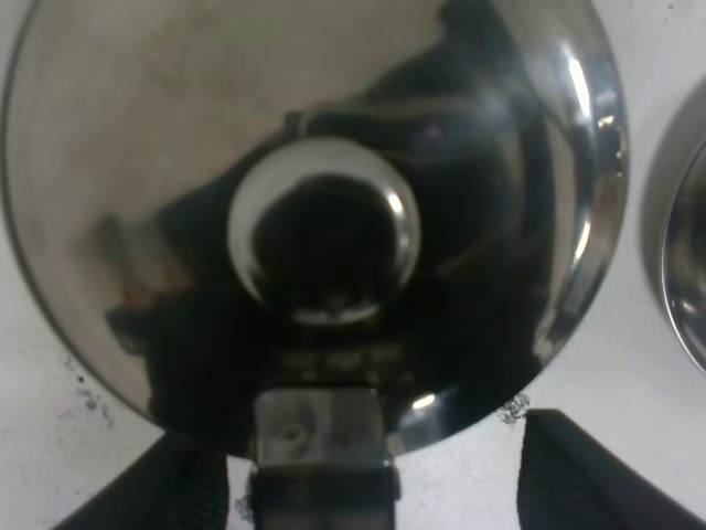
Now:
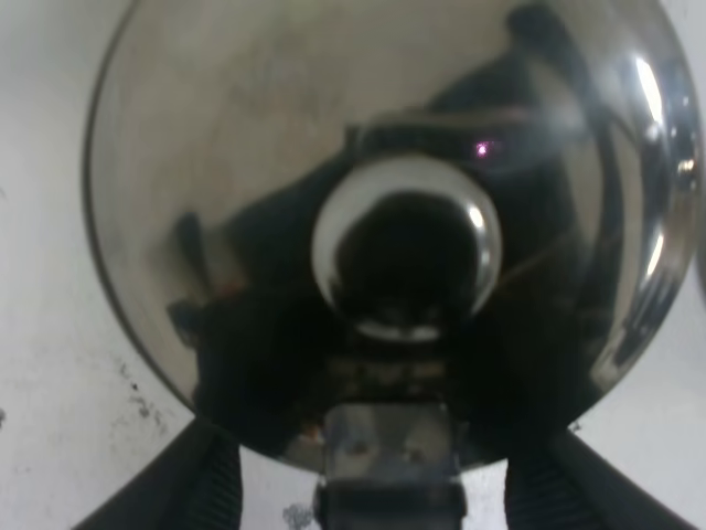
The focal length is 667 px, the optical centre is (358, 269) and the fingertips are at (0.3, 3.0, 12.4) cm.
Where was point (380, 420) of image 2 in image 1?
[308, 404]
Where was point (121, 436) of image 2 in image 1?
[68, 429]
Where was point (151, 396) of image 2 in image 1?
[98, 389]
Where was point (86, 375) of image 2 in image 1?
[29, 369]
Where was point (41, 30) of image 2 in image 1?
out of view
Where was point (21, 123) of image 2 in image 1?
out of view
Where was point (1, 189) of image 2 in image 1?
out of view
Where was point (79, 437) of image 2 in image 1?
[24, 432]
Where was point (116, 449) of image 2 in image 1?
[63, 443]
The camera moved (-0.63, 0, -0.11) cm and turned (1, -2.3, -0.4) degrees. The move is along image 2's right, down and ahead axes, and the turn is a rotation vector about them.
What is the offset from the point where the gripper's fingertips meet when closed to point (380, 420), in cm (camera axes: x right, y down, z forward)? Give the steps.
Match in image 1: (308, 404)
Lens distortion: small
With the camera's turn undone = (308, 404) rotated by (-1, 2.3, 0.4) degrees = (334, 416)
Shift in x = 334 - 380 = -46 px
Pixels from centre = 334 - 358 = -24 px
Depth = (focal length · move right - pixels from centre · move ahead) / shift = (667 · (-0.63) - (-24) · (-0.11)) / (-46) = (-420.21 - 2.64) / (-46) = -422.85 / (-46) = 9.2 cm
Right of the camera = (x - centre x) · depth / focal length = (380 - 358) · 9.2 / 667 = 0.3 cm
Down from the camera = (y - centre y) · depth / focal length = (420 - 269) · 9.2 / 667 = 2.1 cm
From the fingertips = (right, down, depth) - fingertips = (0.3, 2.1, 9.2) - (0.3, 3.0, 12.4) = (0.0, -0.9, -3.2) cm
Between the fingers? no
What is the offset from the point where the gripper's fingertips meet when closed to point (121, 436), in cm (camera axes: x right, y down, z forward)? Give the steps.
Match in image 1: (68, 429)
Lens distortion: small
With the camera's turn undone = (68, 429) rotated by (-1, 2.3, 0.4) degrees = (97, 437)
Shift in x = 97 - 121 = -24 px
Pixels from centre = 97 - 358 = -261 px
Depth = (focal length · move right - pixels from centre · move ahead) / shift = (667 · (-0.63) - (-261) · (-0.11)) / (-24) = (-420.21 - 28.71) / (-24) = -448.92 / (-24) = 18.7 cm
Right of the camera = (x - centre x) · depth / focal length = (121 - 358) · 18.7 / 667 = -6.6 cm
Down from the camera = (y - centre y) · depth / focal length = (436 - 269) · 18.7 / 667 = 4.7 cm
From the fingertips = (right, down, depth) - fingertips = (-6.6, 4.7, 18.7) - (0.3, 3.0, 12.4) = (-6.9, 1.7, 6.3) cm
Between the fingers? no
